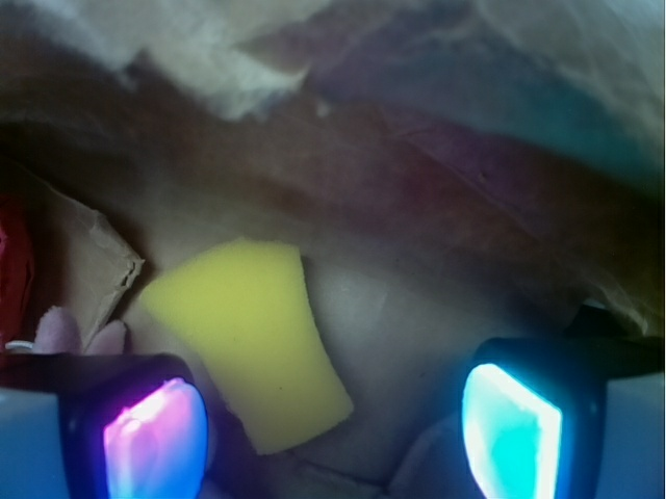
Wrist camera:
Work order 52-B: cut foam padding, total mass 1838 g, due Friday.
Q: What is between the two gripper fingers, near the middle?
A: A yellow foam sponge
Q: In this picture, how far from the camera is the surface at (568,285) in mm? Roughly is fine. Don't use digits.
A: one hundred six millimetres
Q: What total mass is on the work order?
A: The total mass on the work order is 1838 g.
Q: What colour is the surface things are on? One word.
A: Brown
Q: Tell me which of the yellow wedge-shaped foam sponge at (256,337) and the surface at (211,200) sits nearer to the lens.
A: the yellow wedge-shaped foam sponge at (256,337)
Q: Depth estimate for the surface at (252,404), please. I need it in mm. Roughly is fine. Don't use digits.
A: eighty-five millimetres
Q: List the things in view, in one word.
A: Sponge
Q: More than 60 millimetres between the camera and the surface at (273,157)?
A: yes
